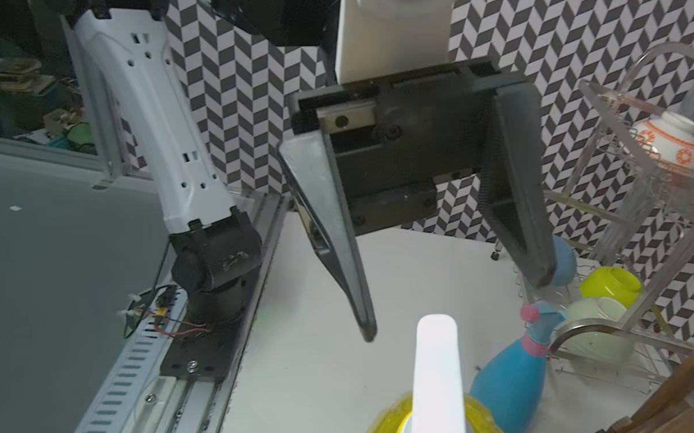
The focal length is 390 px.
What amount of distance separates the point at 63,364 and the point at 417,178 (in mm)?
479

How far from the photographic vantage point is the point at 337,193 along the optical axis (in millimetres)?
157

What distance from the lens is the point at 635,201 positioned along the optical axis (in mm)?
734

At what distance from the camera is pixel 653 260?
69.5 centimetres

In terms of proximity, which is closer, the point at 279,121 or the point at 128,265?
the point at 128,265

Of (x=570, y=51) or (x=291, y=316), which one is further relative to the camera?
(x=570, y=51)

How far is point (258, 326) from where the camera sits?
1.797 feet

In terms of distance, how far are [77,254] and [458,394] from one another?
2.173 feet

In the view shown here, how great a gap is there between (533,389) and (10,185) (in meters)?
0.837

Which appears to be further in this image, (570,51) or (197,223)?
(570,51)

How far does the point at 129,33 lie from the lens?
41.1cm

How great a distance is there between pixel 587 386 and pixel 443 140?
1.838 feet

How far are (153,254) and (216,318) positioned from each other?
192mm

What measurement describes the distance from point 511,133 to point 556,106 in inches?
24.70

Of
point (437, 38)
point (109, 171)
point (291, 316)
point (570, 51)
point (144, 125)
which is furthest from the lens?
point (109, 171)

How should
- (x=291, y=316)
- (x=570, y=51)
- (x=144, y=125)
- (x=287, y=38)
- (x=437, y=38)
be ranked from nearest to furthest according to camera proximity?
(x=437, y=38) → (x=287, y=38) → (x=144, y=125) → (x=291, y=316) → (x=570, y=51)

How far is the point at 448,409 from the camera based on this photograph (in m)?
0.081

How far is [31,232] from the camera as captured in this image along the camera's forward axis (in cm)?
63.2

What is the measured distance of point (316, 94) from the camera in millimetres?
177

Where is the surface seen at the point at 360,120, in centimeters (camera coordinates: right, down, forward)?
(0.8, -3.9, 17.9)

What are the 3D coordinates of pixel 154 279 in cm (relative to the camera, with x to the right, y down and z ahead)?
(-26.6, 8.8, 58.1)

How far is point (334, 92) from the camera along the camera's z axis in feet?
0.579

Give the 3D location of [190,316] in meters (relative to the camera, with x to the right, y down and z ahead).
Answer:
(-0.193, 0.120, 0.506)
